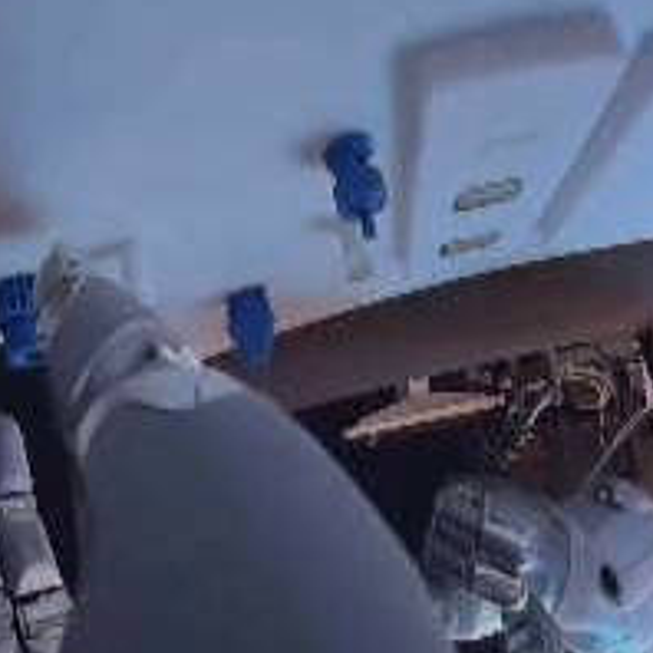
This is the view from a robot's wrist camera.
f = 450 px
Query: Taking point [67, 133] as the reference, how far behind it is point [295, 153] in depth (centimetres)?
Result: 4.0 centimeters
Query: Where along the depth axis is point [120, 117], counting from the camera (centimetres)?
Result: 8.8 centimeters
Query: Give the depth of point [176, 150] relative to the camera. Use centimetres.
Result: 10.5 centimeters
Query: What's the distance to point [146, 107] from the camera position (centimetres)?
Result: 8.9 centimeters
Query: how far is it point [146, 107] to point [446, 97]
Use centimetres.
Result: 6.6 centimeters
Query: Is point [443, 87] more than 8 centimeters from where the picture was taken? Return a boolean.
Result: True
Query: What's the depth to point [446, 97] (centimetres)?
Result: 10.6 centimeters
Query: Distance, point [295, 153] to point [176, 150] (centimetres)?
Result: 3.3 centimeters
